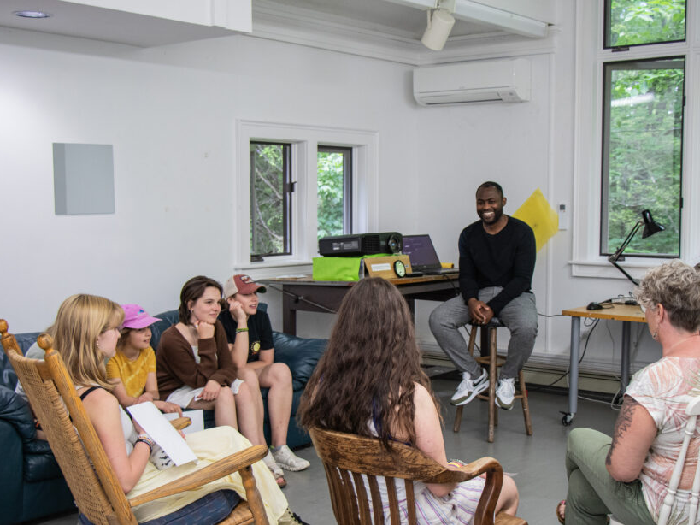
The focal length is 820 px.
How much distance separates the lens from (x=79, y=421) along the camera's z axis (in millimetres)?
2283

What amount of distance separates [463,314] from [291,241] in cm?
152

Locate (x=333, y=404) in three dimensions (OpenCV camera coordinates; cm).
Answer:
(-4, 38, 221)

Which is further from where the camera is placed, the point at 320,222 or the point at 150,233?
the point at 320,222

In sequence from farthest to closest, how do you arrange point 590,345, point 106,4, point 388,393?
1. point 590,345
2. point 106,4
3. point 388,393

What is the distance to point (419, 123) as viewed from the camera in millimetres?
6749

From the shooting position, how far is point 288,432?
4530mm

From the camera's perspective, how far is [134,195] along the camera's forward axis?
492cm

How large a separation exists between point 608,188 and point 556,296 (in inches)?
35.0

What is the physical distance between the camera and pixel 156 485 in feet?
8.29

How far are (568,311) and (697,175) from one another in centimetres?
147

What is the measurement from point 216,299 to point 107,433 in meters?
1.80

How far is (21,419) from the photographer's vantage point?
3.42 m

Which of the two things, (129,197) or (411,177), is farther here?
(411,177)

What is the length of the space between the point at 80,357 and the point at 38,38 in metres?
2.51

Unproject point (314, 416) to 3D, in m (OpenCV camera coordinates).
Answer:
(-0.10, 0.42, 2.25)

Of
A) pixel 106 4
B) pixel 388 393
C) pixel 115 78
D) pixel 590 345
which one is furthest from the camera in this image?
pixel 590 345

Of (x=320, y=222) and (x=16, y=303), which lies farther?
(x=320, y=222)

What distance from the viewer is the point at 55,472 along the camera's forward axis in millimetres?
3555

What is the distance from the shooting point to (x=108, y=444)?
2387 mm

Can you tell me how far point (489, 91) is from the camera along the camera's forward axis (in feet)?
20.1

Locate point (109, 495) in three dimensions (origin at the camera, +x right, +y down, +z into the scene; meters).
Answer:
(-0.69, 0.67, 2.37)

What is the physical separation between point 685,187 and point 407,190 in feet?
7.15
